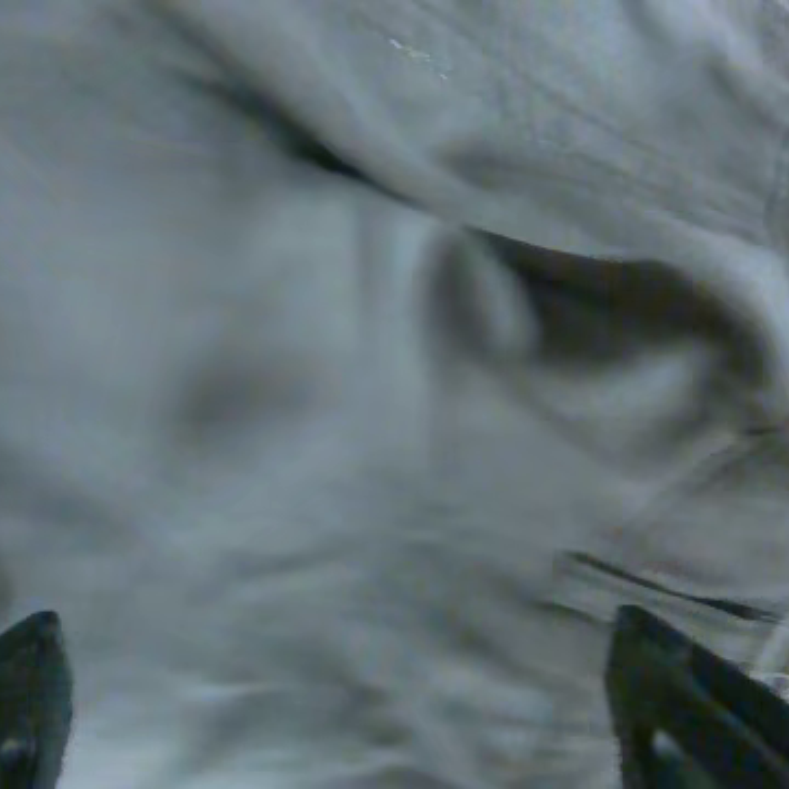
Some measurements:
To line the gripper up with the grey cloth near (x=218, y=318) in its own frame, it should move 1.9 centimetres left and 3.3 centimetres up.
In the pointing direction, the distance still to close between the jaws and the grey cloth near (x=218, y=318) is 3.7 centimetres.
